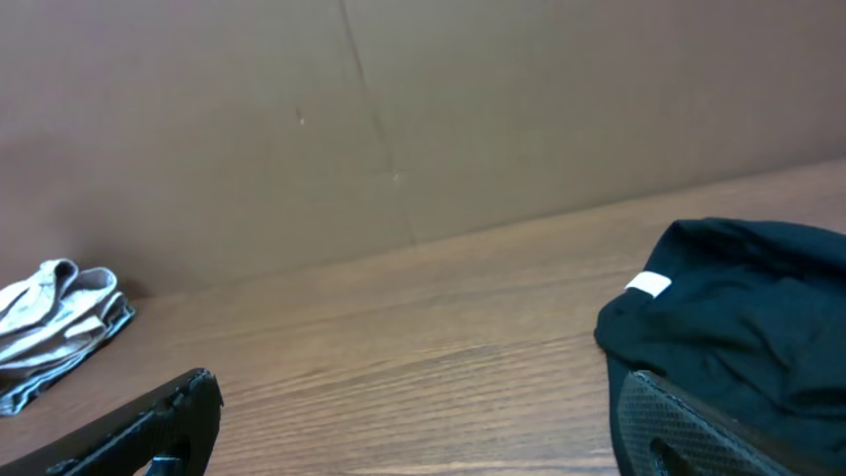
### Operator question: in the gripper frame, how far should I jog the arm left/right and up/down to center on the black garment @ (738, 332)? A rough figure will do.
right 22 centimetres; down 11 centimetres

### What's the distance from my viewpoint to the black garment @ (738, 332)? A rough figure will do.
29 centimetres

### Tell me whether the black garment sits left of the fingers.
no

